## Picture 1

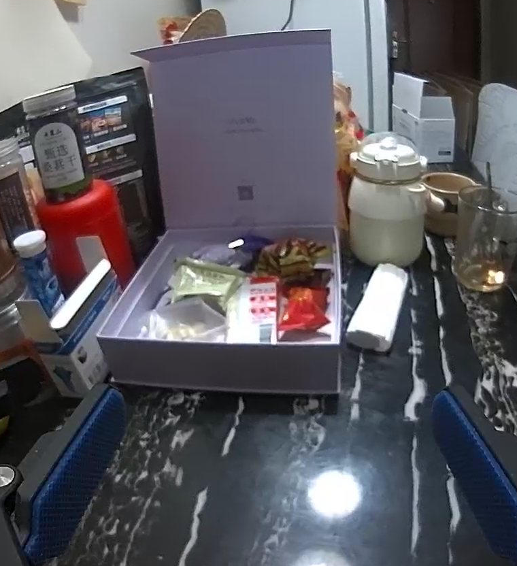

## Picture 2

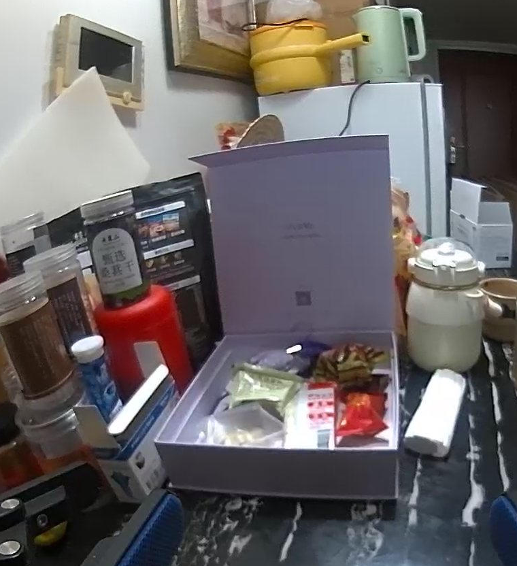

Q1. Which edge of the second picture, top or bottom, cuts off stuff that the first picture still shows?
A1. Bottom

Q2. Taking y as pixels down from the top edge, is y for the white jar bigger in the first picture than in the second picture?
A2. No

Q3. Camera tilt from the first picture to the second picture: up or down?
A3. Up

